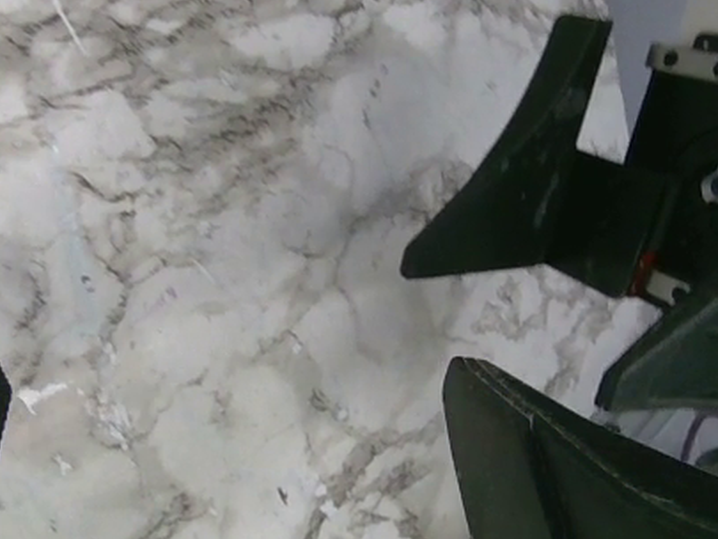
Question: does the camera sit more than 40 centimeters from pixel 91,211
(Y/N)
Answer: N

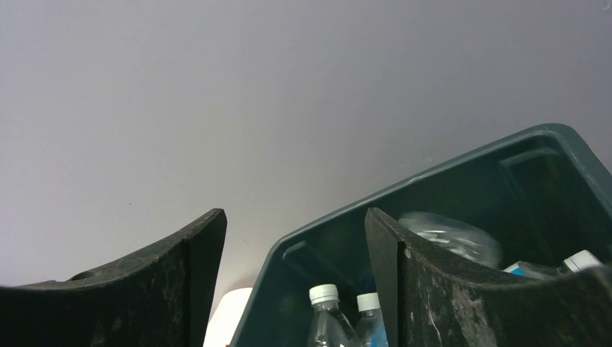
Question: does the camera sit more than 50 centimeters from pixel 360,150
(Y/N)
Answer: N

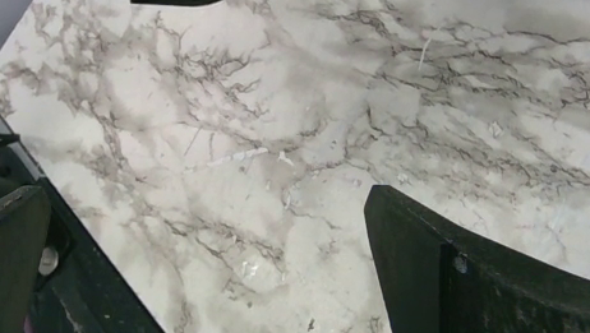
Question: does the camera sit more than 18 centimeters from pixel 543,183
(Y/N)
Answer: Y

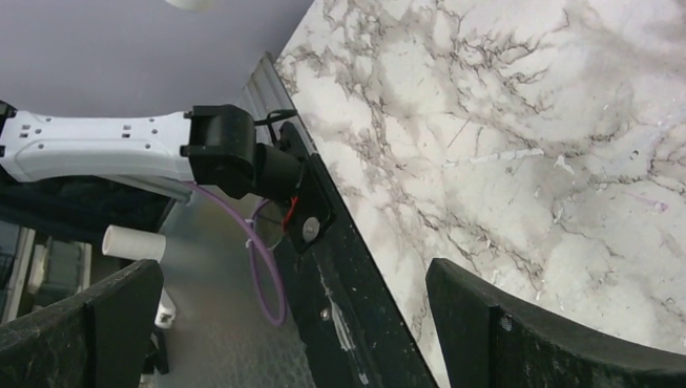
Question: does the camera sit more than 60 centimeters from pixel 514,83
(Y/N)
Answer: N

